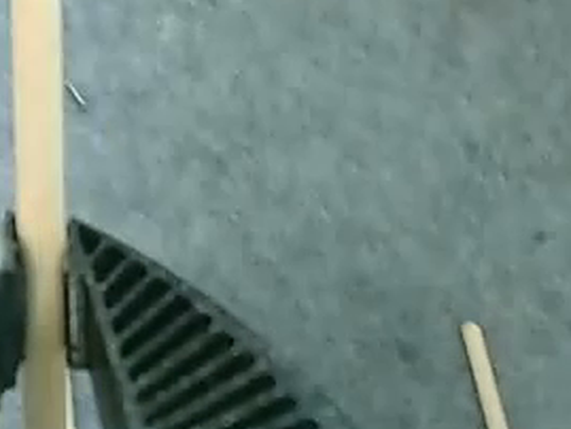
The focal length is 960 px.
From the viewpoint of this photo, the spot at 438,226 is thirty-six centimetres away.
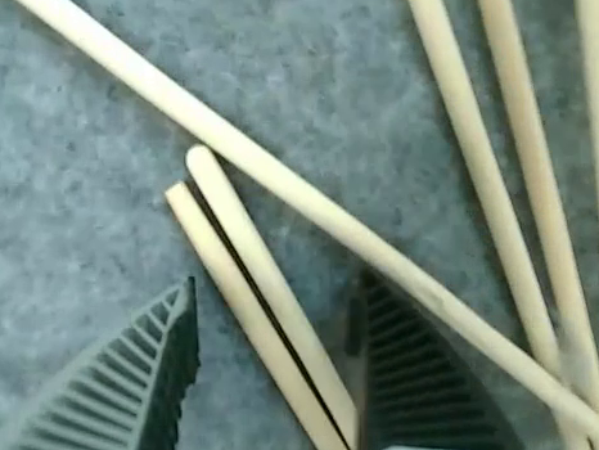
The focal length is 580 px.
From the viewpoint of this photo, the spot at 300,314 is fourteen centimetres away.
